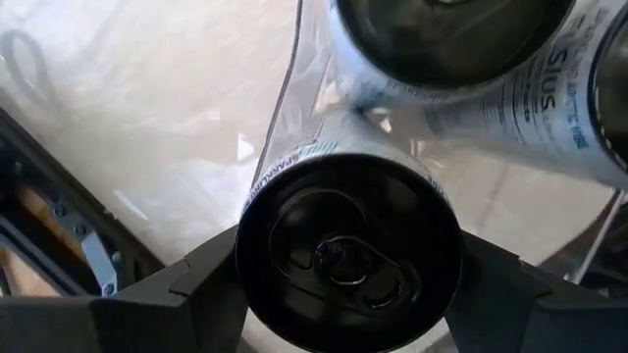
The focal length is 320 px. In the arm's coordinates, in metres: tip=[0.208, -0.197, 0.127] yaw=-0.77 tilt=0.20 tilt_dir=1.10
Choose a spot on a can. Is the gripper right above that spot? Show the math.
Can: pixel (349, 240)
Going straight down, the gripper lands at: (345, 234)
Error right in the picture: about 0.000 m
Error up in the picture: about 0.007 m
Picture right, in the arm's axes = (cos(yaw), sin(yaw)) = (cos(-0.77), sin(-0.77)) = (0.718, -0.696)
Picture up, in the arm's axes = (-sin(yaw), cos(yaw)) = (0.696, 0.718)
Move = error right * picture right + error up * picture up = 0.000 * (0.718, -0.696) + 0.007 * (0.696, 0.718) = (0.005, 0.005) m
Target = tip + move = (0.208, -0.197) + (0.005, 0.005) = (0.213, -0.192) m
Distance to move = sqrt(0.005^2 + 0.005^2) = 0.007 m
Lined up (within 0.02 m)? 0.007 < 0.02, so yes
